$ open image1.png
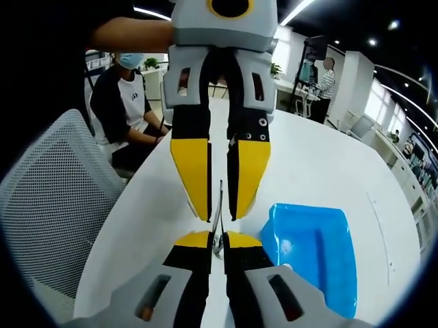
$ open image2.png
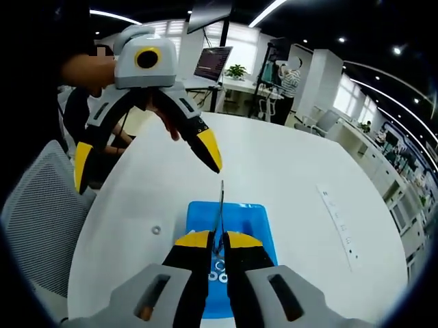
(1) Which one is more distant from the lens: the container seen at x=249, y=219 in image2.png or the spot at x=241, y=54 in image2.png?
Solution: The spot at x=241, y=54 in image2.png
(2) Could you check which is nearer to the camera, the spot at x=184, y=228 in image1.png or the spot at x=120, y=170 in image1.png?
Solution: The spot at x=184, y=228 in image1.png
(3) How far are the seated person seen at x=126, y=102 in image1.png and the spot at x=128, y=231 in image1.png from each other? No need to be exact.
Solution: About 65 cm
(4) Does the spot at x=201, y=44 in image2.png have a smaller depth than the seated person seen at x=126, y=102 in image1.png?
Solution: Nope
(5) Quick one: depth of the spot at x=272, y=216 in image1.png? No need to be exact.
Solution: About 14 cm
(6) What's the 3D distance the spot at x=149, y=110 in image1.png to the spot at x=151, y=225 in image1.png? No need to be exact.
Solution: About 80 cm
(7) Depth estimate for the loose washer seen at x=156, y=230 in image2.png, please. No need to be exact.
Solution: About 21 cm
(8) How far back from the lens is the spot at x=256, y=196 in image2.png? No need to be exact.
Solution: About 31 cm
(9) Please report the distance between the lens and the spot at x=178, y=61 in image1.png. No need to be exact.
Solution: About 8 cm
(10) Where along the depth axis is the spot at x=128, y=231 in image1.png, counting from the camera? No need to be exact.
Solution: About 15 cm
